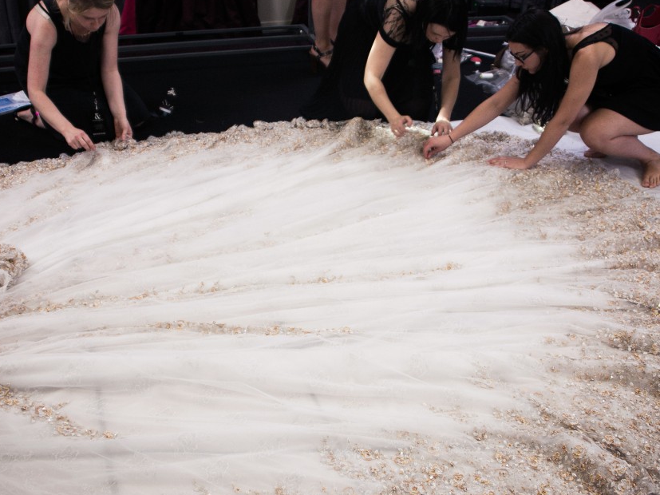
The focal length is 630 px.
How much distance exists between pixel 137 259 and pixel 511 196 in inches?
50.5

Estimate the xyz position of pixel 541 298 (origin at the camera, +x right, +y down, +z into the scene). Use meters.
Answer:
(0.57, 0.14, 1.70)

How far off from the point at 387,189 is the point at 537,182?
56 cm

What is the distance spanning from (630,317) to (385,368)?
2.35ft

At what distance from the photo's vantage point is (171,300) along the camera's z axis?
1616mm

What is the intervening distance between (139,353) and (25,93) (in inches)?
98.4

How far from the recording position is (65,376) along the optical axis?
1357mm

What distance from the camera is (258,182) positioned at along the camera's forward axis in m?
2.28

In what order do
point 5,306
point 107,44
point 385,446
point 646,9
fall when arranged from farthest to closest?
point 646,9, point 107,44, point 5,306, point 385,446

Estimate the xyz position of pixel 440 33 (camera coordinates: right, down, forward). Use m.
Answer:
(0.39, -0.76, 2.28)

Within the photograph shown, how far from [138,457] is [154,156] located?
153 centimetres

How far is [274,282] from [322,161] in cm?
83

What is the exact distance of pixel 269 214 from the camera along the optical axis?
81.3 inches

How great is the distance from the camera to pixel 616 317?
1.68 meters

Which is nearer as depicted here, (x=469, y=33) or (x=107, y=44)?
(x=107, y=44)

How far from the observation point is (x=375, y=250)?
1.89 meters

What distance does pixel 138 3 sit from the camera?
428 cm

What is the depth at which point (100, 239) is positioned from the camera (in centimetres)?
190

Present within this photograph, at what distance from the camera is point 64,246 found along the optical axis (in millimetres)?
1868

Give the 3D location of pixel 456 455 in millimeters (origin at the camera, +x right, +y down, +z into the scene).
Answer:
(265, 436, 1303)

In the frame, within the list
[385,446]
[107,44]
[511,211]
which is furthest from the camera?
[107,44]

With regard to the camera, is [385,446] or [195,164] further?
[195,164]
